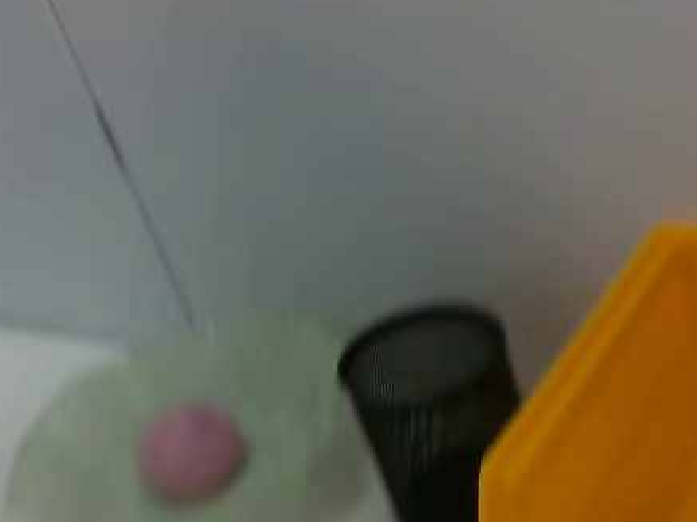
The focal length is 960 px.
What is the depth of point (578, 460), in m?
0.40
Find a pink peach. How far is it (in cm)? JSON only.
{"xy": [191, 454], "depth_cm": 56.5}
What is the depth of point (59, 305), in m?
0.85
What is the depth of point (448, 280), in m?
0.55
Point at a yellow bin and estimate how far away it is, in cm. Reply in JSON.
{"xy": [615, 508], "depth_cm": 42.5}
